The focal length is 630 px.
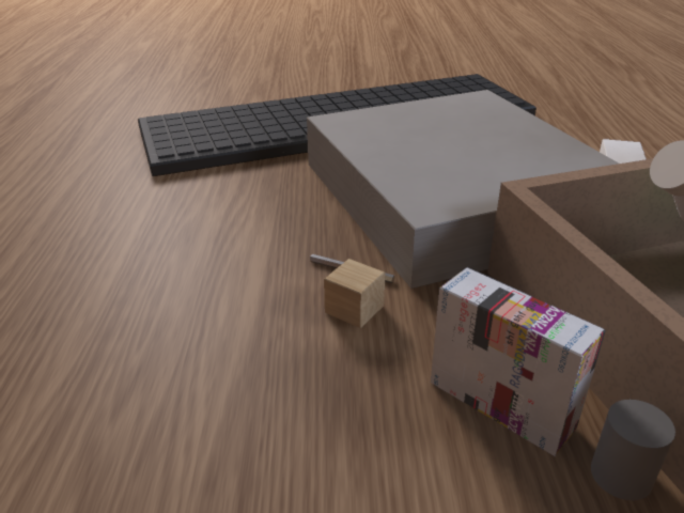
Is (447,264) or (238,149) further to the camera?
(238,149)

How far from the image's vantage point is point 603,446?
12.12 inches

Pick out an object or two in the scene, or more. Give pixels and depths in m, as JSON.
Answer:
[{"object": "block", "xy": [354, 292], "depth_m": 0.405}, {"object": "keyboard", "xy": [278, 123], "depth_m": 0.684}, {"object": "box", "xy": [514, 358], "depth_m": 0.321}]

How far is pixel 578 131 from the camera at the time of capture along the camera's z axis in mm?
694

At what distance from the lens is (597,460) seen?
314 mm

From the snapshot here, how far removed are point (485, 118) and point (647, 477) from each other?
37.7cm

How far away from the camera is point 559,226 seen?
382mm

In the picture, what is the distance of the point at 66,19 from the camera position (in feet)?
3.751

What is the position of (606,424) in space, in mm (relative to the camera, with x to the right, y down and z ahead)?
(128, 81, 304)

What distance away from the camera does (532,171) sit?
1.635 ft

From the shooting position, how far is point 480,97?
0.640m

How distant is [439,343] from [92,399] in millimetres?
204

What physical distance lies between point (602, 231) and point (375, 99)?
1.145 ft

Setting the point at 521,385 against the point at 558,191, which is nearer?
the point at 521,385

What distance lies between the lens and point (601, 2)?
4.041 feet

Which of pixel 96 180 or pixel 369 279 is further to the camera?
pixel 96 180

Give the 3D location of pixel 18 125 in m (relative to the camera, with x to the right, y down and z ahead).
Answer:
(-0.370, -0.150, 0.721)

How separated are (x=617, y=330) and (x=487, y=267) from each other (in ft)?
0.469
